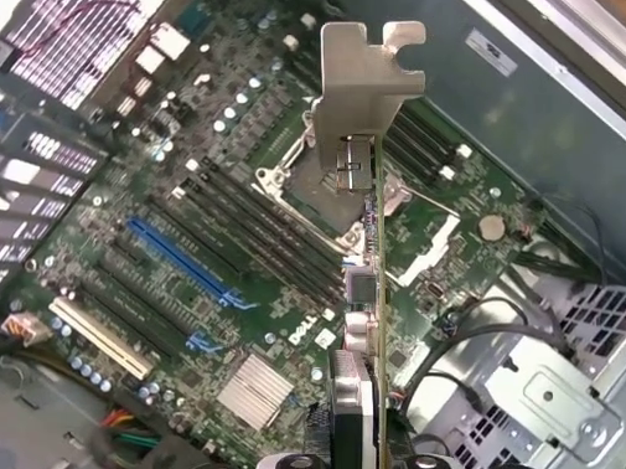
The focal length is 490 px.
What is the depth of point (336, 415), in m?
0.130
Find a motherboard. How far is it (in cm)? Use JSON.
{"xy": [184, 285], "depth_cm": 36.8}
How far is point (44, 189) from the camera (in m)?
0.319
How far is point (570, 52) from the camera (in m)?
0.222
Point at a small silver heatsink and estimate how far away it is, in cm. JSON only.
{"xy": [255, 393], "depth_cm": 36.4}
